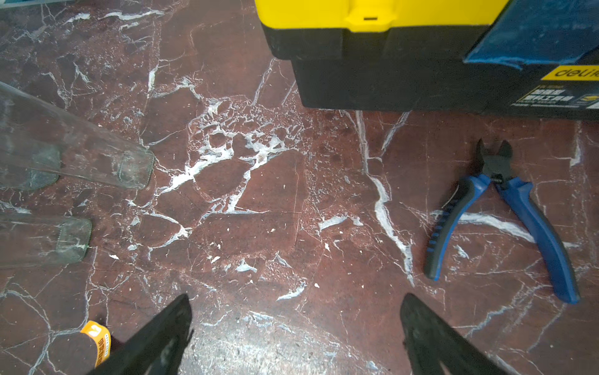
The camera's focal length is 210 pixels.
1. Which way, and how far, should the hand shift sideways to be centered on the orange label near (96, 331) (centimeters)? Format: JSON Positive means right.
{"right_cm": -24.4}
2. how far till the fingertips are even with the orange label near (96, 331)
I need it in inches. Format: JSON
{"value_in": 3.6}
